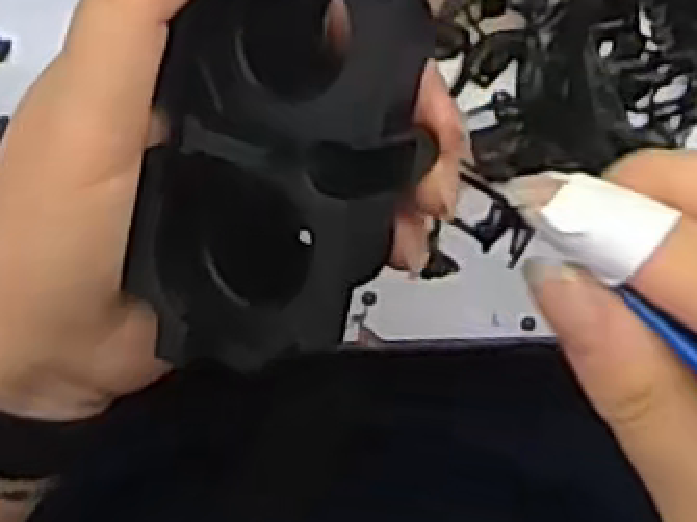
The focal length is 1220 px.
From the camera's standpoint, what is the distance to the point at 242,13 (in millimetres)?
256

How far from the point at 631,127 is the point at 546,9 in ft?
0.155

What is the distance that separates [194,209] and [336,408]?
5.83 inches

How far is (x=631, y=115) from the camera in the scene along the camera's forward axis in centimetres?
39.7

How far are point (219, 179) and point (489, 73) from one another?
148 mm

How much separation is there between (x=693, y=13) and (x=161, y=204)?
20.8cm

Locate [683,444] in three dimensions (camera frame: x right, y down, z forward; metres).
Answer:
(0.060, 0.032, 0.227)

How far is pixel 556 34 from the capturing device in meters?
0.390

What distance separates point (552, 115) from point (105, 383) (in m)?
0.176

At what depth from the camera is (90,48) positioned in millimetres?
237

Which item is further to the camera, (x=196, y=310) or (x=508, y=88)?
(x=508, y=88)

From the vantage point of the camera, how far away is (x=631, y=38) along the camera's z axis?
0.393 metres

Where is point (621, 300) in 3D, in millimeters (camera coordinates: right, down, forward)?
(48, 7, 221)

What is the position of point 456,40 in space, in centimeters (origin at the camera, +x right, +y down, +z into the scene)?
(3.5, -7.1, 39.1)

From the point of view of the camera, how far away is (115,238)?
0.853 feet

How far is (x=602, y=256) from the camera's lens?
216mm

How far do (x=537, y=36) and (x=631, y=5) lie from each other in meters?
0.031

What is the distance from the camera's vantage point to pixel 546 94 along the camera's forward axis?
39.0 centimetres

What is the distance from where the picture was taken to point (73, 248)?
253mm
